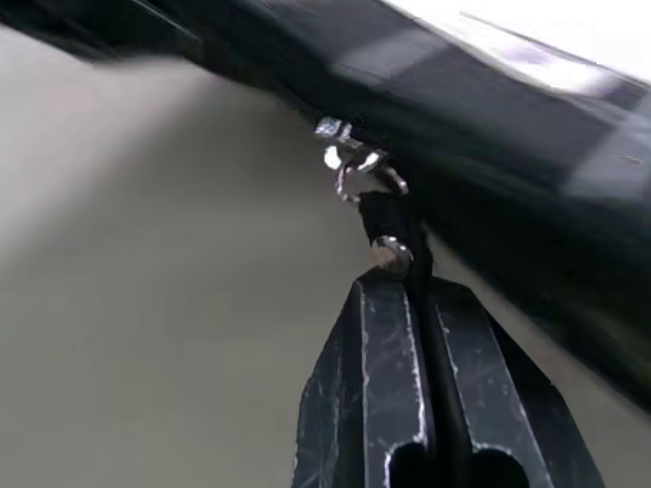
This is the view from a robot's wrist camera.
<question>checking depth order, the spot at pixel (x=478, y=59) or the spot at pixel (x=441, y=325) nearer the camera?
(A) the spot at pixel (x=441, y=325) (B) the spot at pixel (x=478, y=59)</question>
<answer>(A)</answer>
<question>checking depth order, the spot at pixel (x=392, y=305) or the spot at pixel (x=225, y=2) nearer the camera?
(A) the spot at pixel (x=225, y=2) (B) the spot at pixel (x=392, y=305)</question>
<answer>(B)</answer>
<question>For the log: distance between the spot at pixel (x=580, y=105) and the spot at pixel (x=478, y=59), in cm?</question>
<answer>2 centimetres</answer>
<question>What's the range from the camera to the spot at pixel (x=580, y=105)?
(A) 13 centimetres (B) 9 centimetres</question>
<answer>(B)</answer>
